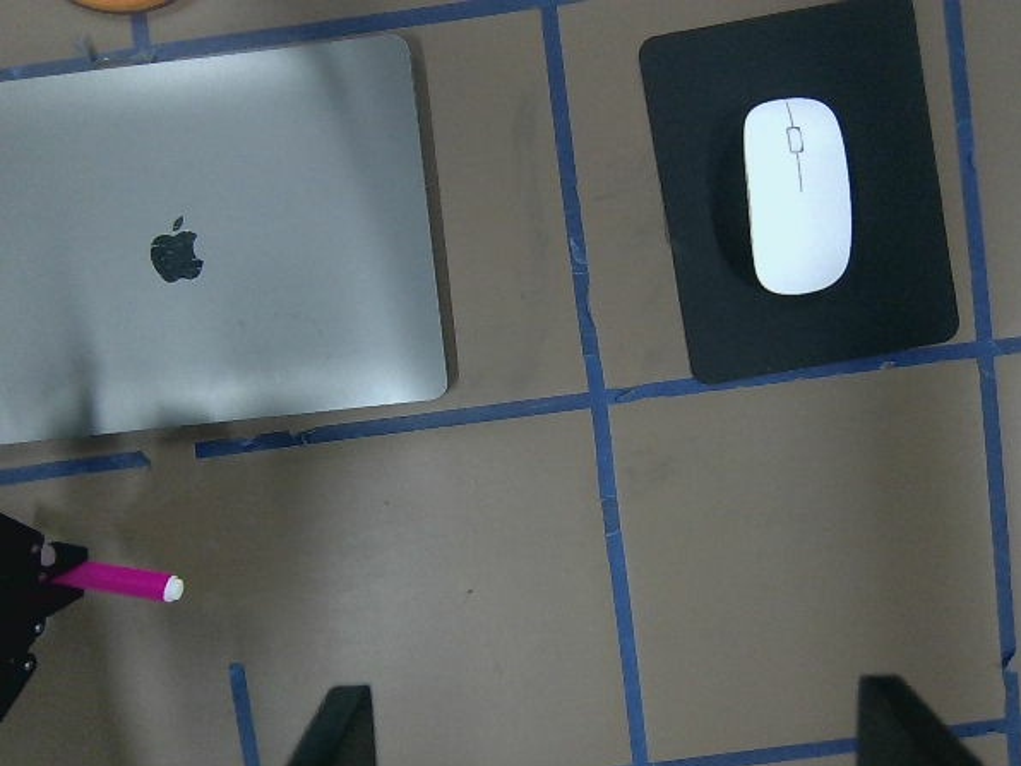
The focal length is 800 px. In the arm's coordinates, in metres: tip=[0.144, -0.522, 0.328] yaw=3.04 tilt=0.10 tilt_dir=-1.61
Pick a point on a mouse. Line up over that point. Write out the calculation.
Mouse: pixel (799, 173)
Spot straight below the gripper: (577, 496)
Offset right in the image ≈ 0.130 m
Offset up in the image ≈ 0.185 m
Image right, in the arm's axes = (cos(yaw), sin(yaw)) = (cos(3.04), sin(3.04)) = (-0.995, 0.101)
Image up, in the arm's axes = (-sin(yaw), cos(yaw)) = (-0.101, -0.995)
Move = offset right × image right + offset up × image up = 0.130 × (-0.995, 0.101) + 0.185 × (-0.101, -0.995) = (-0.148, -0.171) m
Target = tip + move = (0.144, -0.522) + (-0.148, -0.171) = (-0.004, -0.693) m
Length of the move = √((-0.148)² + (-0.171)²) = 0.226 m
Lined up to begin with (within 0.02 m)? 0.226 ≥ 0.02, so no
